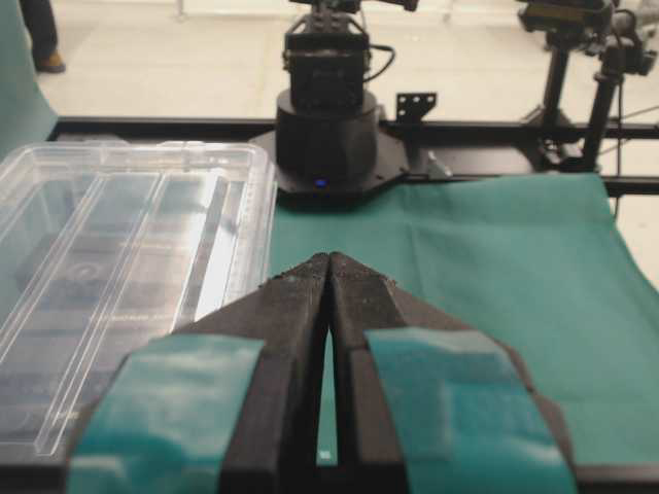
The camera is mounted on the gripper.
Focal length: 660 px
From the camera's viewpoint, the farther of the surface at (575, 244) and the surface at (87, 302) is the surface at (575, 244).
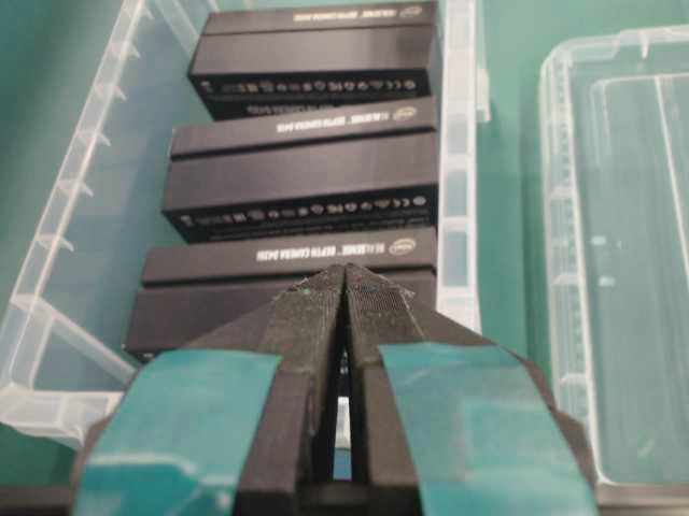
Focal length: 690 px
From the camera's viewpoint, the farther of the surface at (96, 111) and the surface at (609, 131) is the surface at (609, 131).
